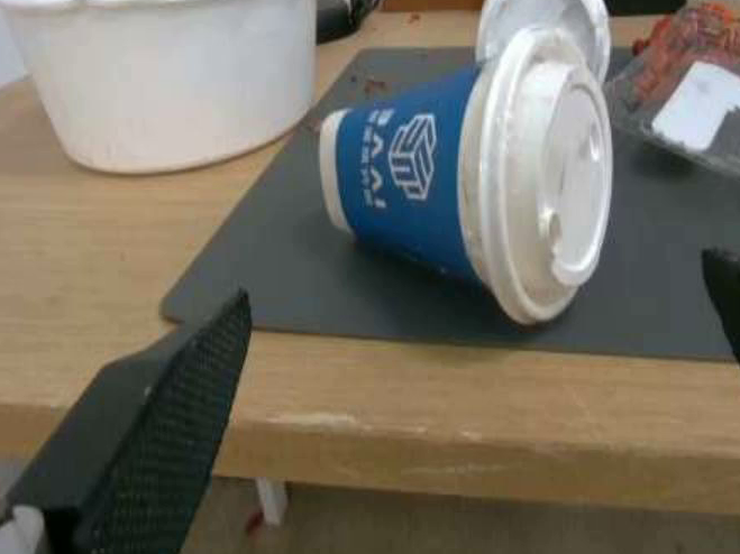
I'd like to know the distance between point (401, 262) and the blue cup at (474, 166). -> 9.3 cm
Need depth of point (290, 352) from the camera. -> 24.1 cm
What is the distance between the camera and point (628, 367)? -> 20.9 cm
I want to know how far the blue cup at (474, 166) is from the camera. -> 19.2 cm
